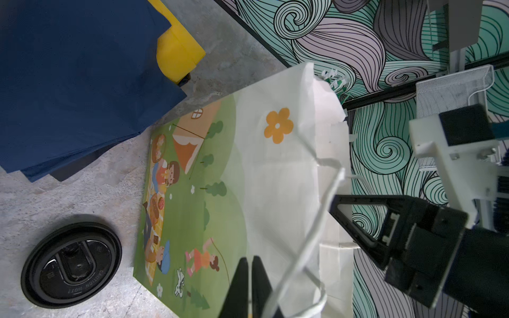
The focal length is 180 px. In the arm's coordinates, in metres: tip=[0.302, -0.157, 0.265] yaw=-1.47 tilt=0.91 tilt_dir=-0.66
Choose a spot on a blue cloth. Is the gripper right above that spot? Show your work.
Blue cloth: pixel (85, 87)
Where the gripper would land: (148, 220)
Error right in the picture ≈ -0.079 m
Error up in the picture ≈ 0.146 m
Picture right, in the arm's axes = (cos(yaw), sin(yaw)) = (cos(-1.47), sin(-1.47)) = (0.101, -0.995)
Picture up, in the arm's axes = (-sin(yaw), cos(yaw)) = (0.995, 0.101)
Move = error right · picture right + error up · picture up = -0.079 · (0.101, -0.995) + 0.146 · (0.995, 0.101) = (0.137, 0.093) m
Goal = tip + move = (0.302, -0.157) + (0.137, 0.093) = (0.439, -0.064) m
Distance to move = √(0.137² + 0.093²) = 0.166 m
Lined up (within 0.02 m)? 0.166 ≥ 0.02, so no
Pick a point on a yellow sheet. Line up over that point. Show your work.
Yellow sheet: pixel (181, 52)
Where the gripper would land: (148, 220)
Error right in the picture ≈ 0.023 m
Error up in the picture ≈ 0.241 m
Picture right, in the arm's axes = (cos(yaw), sin(yaw)) = (cos(-1.47), sin(-1.47)) = (0.101, -0.995)
Picture up, in the arm's axes = (-sin(yaw), cos(yaw)) = (0.995, 0.101)
Move = error right · picture right + error up · picture up = 0.023 · (0.101, -0.995) + 0.241 · (0.995, 0.101) = (0.242, 0.001) m
Goal = tip + move = (0.302, -0.157) + (0.242, 0.001) = (0.544, -0.156) m
Distance to move = √(0.242² + 0.001²) = 0.242 m
Lined up to begin with (within 0.02 m)? 0.242 ≥ 0.02, so no
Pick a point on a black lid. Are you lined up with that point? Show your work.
Black lid: pixel (71, 264)
Where the gripper would land: (148, 220)
Error right in the picture ≈ -0.074 m
Error up in the picture ≈ -0.043 m
Picture right, in the arm's axes = (cos(yaw), sin(yaw)) = (cos(-1.47), sin(-1.47)) = (0.101, -0.995)
Picture up, in the arm's axes = (-sin(yaw), cos(yaw)) = (0.995, 0.101)
Move = error right · picture right + error up · picture up = -0.074 · (0.101, -0.995) + (-0.043) · (0.995, 0.101) = (-0.050, 0.069) m
Goal = tip + move = (0.302, -0.157) + (-0.050, 0.069) = (0.252, -0.088) m
Distance to move = √((-0.050)² + 0.069²) = 0.085 m
Lined up (within 0.02 m)? 0.085 ≥ 0.02, so no
